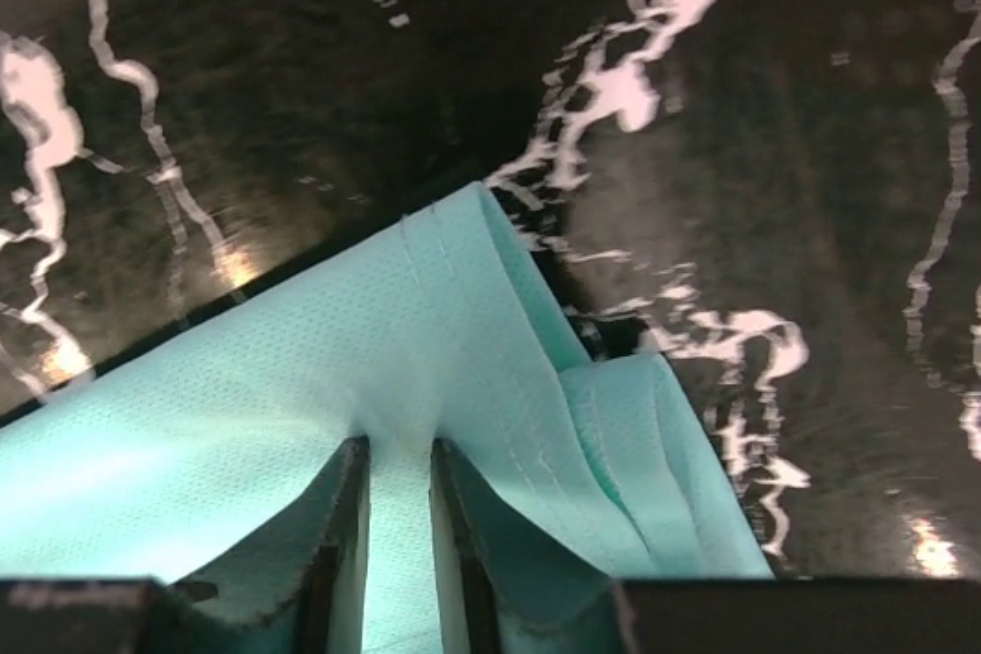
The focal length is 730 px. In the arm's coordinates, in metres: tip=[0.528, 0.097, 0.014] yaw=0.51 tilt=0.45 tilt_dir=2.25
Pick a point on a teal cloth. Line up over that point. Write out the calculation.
Teal cloth: pixel (429, 335)
Spot straight below the gripper: (397, 456)
Gap right in the image ≈ 0.007 m
Gap up in the image ≈ 0.028 m
Image right, in the arm's axes = (cos(yaw), sin(yaw)) = (cos(0.51), sin(0.51)) = (0.873, 0.488)
Image up, in the arm's axes = (-sin(yaw), cos(yaw)) = (-0.488, 0.873)
Move = gap right * image right + gap up * image up = 0.007 * (0.873, 0.488) + 0.028 * (-0.488, 0.873) = (-0.008, 0.028) m
New position = tip + move = (0.528, 0.097) + (-0.008, 0.028) = (0.520, 0.125) m
Distance to move = sqrt((-0.008)^2 + 0.028^2) = 0.029 m
Lined up before moving (within 0.02 m)? 0.029 >= 0.02, so no
